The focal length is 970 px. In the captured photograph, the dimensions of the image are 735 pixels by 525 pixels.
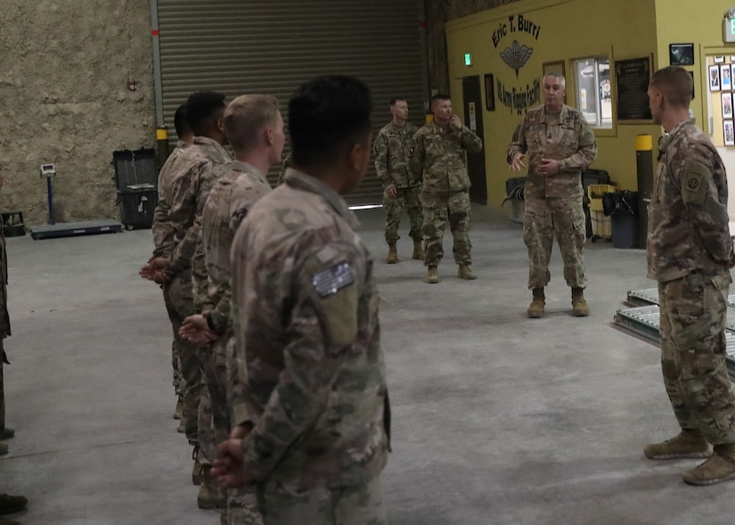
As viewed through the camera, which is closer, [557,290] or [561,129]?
[561,129]

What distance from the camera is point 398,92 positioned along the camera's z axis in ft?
54.3

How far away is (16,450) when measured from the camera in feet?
16.7

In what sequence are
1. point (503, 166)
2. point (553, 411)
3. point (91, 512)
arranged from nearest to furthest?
1. point (91, 512)
2. point (553, 411)
3. point (503, 166)

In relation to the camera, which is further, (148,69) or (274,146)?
(148,69)

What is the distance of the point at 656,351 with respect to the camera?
244 inches

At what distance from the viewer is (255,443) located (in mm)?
1975

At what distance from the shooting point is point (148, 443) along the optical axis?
200 inches

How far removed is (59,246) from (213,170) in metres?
10.1

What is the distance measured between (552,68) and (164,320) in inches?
258

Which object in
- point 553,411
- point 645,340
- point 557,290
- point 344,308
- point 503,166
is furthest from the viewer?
point 503,166

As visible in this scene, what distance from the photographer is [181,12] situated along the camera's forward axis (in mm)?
15523

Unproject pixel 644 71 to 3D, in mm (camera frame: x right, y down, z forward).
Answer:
(2894, -1991, 10164)

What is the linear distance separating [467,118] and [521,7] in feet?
9.82

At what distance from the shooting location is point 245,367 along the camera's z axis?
206 centimetres

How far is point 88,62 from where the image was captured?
15305 millimetres

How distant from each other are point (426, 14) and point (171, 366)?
1127cm

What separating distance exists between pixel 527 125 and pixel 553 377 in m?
2.22

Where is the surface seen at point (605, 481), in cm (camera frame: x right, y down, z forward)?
(101, 93, 414)

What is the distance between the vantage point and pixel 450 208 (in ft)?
29.9

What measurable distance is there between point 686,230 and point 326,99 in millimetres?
2407

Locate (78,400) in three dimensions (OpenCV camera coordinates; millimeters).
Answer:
(-1780, 851, 6000)

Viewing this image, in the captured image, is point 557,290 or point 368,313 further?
point 557,290
